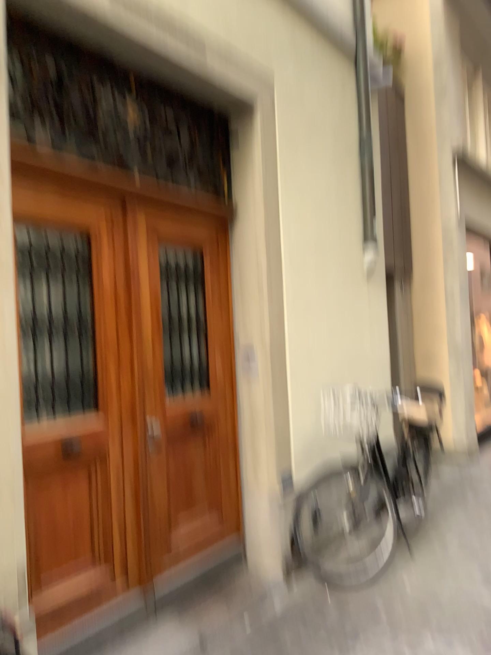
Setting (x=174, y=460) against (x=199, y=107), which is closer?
(x=174, y=460)

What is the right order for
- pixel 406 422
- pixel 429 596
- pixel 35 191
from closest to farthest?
1. pixel 35 191
2. pixel 429 596
3. pixel 406 422

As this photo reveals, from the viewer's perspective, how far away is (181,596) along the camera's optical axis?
2.87m

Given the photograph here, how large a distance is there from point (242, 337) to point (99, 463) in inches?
44.9

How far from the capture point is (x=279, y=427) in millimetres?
3369

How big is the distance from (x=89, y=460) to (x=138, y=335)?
645 millimetres

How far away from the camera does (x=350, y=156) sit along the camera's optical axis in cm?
433

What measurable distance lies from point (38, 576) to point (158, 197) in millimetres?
1866

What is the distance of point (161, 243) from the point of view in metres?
2.95

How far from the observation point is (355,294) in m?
4.33

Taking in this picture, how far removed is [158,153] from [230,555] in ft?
7.71

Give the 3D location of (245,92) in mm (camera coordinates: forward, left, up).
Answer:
(3197, 6, 1363)

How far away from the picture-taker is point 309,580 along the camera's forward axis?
3127mm

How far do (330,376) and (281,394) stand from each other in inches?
27.2

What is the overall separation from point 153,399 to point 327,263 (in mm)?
1742

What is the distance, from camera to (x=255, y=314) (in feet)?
10.9

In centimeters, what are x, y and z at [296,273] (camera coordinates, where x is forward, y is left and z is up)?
(353, -32, 33)

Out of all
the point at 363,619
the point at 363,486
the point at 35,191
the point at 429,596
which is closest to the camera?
the point at 35,191

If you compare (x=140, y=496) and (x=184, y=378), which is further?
(x=184, y=378)

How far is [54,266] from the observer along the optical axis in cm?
246

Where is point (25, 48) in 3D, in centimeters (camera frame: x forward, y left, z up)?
(237, 95, 120)

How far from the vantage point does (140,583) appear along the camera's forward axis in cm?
273
